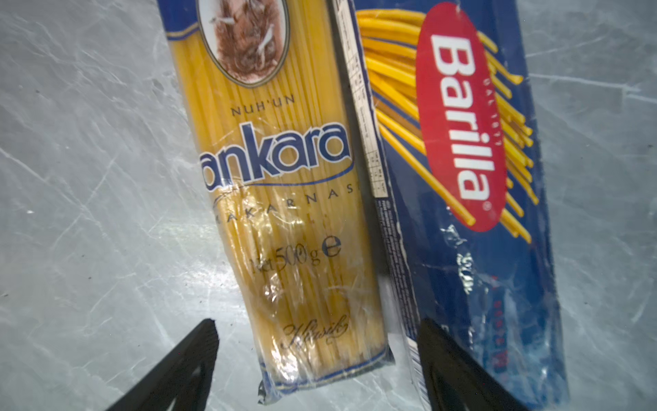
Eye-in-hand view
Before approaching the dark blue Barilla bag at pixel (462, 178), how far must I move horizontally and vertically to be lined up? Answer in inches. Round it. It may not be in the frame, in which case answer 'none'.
2 inches right, 2 inches up.

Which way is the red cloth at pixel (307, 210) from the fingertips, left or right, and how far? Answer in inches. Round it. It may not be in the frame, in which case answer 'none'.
none

